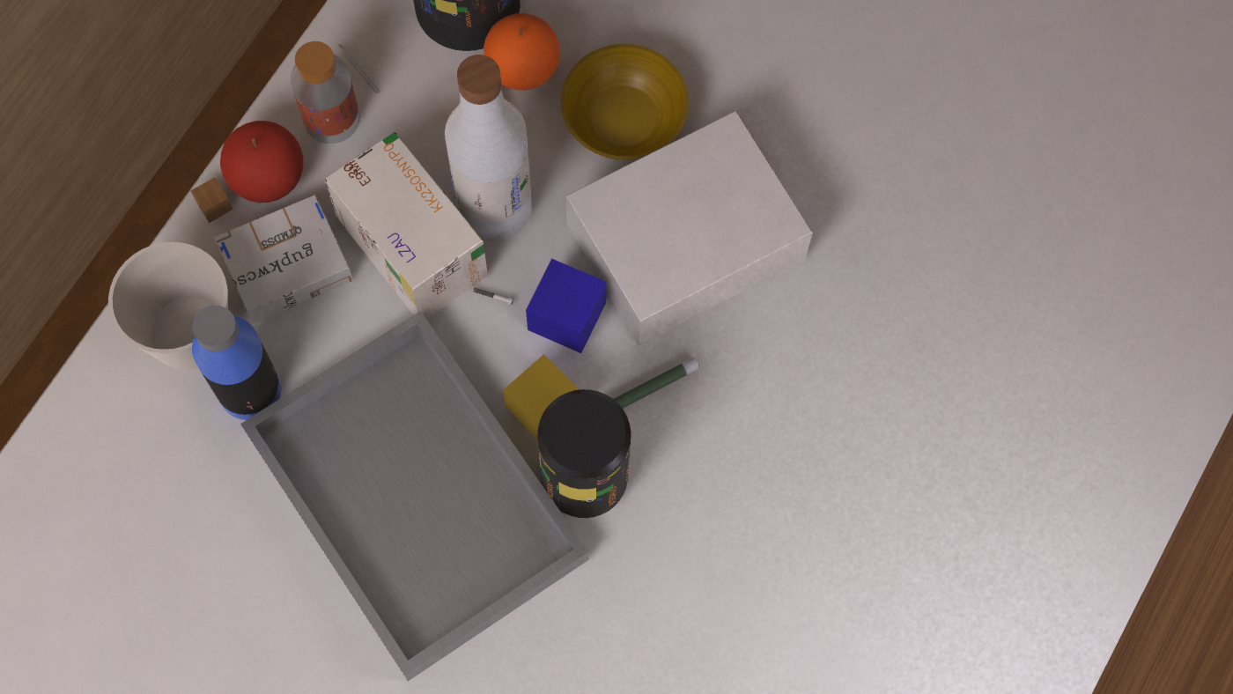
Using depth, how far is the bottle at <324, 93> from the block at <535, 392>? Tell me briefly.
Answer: Approximately 0.3m.
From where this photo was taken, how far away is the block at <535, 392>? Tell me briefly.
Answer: Looks like 1.4m.
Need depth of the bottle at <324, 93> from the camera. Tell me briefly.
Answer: Roughly 1.5m from the viewpoint.
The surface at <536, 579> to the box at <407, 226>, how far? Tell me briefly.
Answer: Close to 0.3m.
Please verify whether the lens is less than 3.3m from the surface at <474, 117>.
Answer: Yep.
